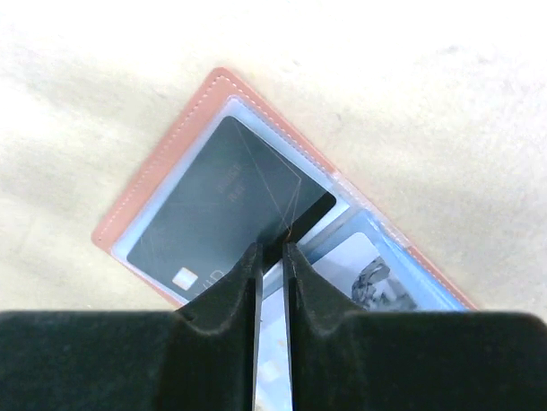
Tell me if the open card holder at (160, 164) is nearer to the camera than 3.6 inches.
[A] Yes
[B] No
B
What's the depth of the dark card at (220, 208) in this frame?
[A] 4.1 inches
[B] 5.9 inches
B
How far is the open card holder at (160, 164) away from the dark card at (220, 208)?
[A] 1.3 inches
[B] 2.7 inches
A
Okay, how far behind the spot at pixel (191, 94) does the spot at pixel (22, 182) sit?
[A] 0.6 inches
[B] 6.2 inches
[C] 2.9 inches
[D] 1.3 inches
D
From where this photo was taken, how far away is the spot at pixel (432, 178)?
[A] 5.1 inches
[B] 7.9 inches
A
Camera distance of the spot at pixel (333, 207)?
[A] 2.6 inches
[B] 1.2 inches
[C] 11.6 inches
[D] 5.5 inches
D
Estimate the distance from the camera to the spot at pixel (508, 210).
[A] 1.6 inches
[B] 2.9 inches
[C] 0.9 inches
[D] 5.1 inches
D
